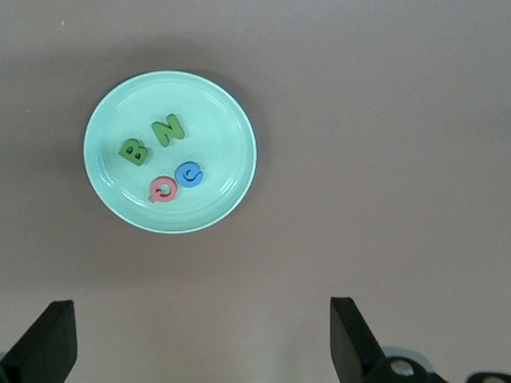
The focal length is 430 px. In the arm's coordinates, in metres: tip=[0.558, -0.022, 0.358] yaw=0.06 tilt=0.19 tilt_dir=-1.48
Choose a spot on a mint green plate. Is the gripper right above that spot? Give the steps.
Mint green plate: at (220, 141)
Going straight down, the gripper lands at: (216, 109)
Gap right in the image: about 0.004 m
Gap up in the image: about -0.038 m
Image right, in the arm's axes = (cos(yaw), sin(yaw)) = (cos(0.06), sin(0.06)) = (0.998, 0.060)
Image up, in the arm's axes = (-sin(yaw), cos(yaw)) = (-0.060, 0.998)
Move = gap right * image right + gap up * image up = 0.004 * (0.998, 0.060) + (-0.038) * (-0.060, 0.998) = (0.006, -0.038) m
Target = tip + move = (0.558, -0.022) + (0.006, -0.038) = (0.564, -0.060) m
Length of the move = sqrt(0.006^2 + (-0.038)^2) = 0.038 m
Lined up (within 0.02 m)? 0.038 >= 0.02, so no
